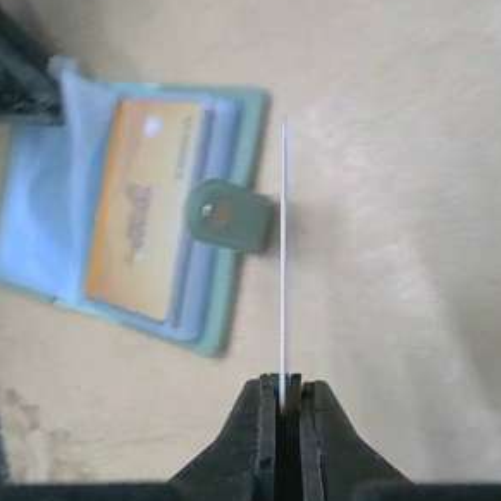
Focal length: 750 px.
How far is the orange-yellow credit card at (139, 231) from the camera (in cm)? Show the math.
Physical size ~ 8.6 cm
Edges: (127, 309), (162, 100)
Size in the image = sqrt((162 - 127)**2 + (309 - 100)**2) = 212 px
Depth = focal length * physical size / size in the image = 750 * 8.6 / 212 = 30.4 cm
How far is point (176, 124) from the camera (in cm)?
29.6
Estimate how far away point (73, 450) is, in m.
0.34
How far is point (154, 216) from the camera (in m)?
0.30
